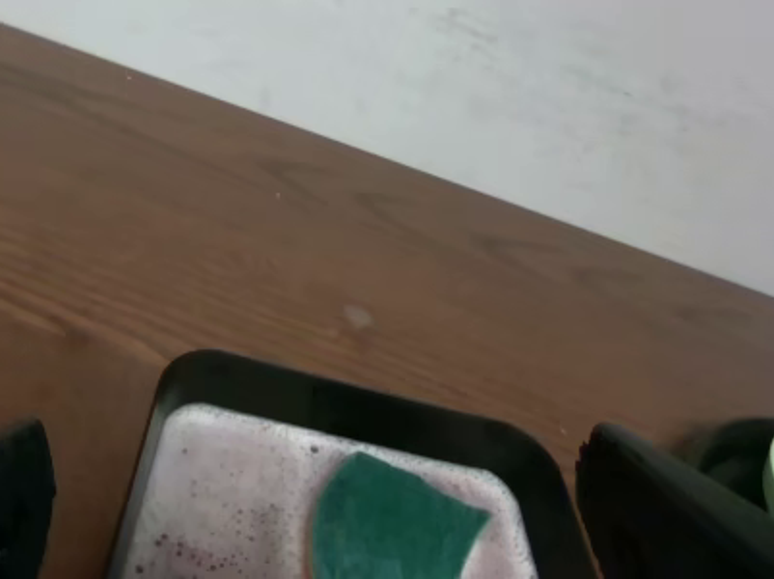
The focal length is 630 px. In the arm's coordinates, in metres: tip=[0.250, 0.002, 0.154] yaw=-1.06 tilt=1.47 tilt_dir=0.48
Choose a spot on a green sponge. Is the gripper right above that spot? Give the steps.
Green sponge: pixel (396, 531)
Where the gripper would land: below the image
Offset right in the image ~ 0.080 m
Offset up in the image ~ 0.085 m
Image right, in the arm's axes = (cos(yaw), sin(yaw)) = (cos(-1.06), sin(-1.06)) = (0.489, -0.872)
Image up, in the arm's axes = (-sin(yaw), cos(yaw)) = (0.872, 0.489)
Move = offset right * image right + offset up * image up = 0.080 * (0.489, -0.872) + 0.085 * (0.872, 0.489) = (0.113, -0.028) m
Goal = tip + move = (0.250, 0.002) + (0.113, -0.028) = (0.363, -0.026) m
Length of the move = sqrt(0.113**2 + (-0.028)**2) = 0.116 m
Lined up (within 0.02 m)? 0.116 >= 0.02, so no
